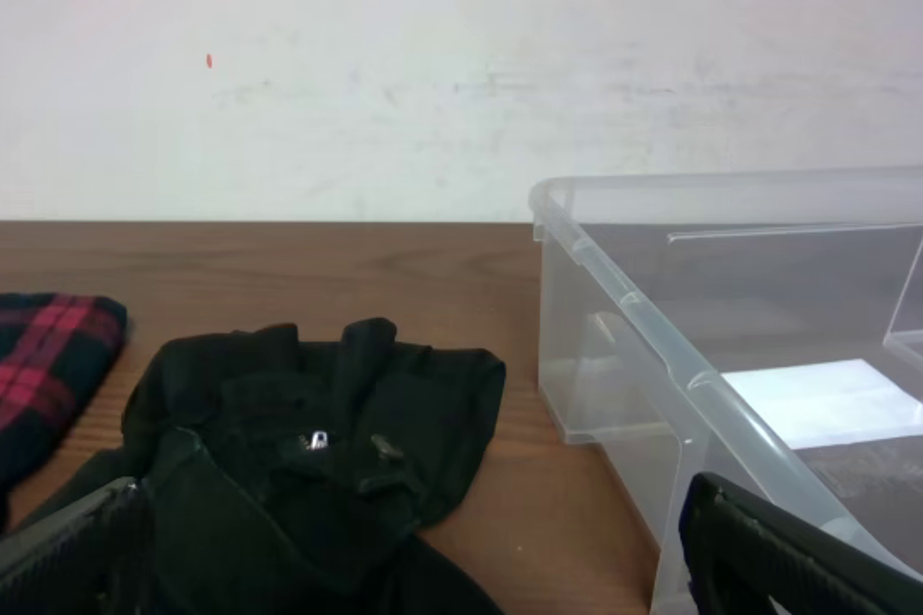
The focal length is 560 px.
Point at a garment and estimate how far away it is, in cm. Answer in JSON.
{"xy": [291, 515], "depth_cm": 20.7}
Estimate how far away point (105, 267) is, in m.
0.515
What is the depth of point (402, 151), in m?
0.568
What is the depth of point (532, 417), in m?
0.348
